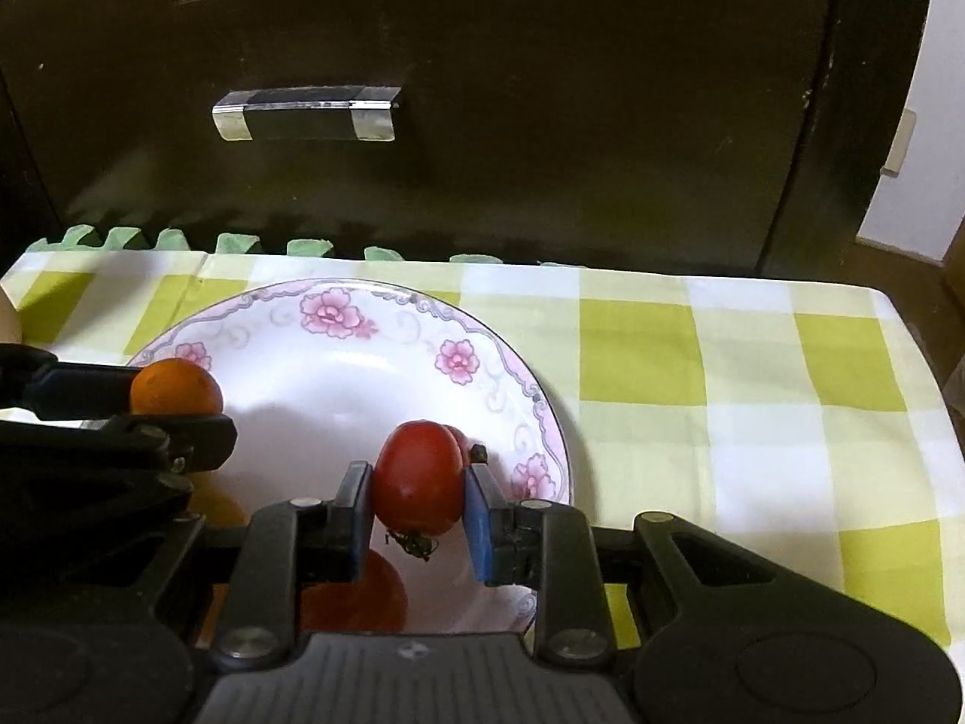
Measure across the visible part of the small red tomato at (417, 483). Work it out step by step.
Actual span ≈ 3.6 cm
Edges: (417, 421), (417, 555)
Span in the image = 555 - 421 = 134 px
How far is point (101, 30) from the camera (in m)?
0.230
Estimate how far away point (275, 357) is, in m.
0.235
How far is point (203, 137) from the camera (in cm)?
27.1
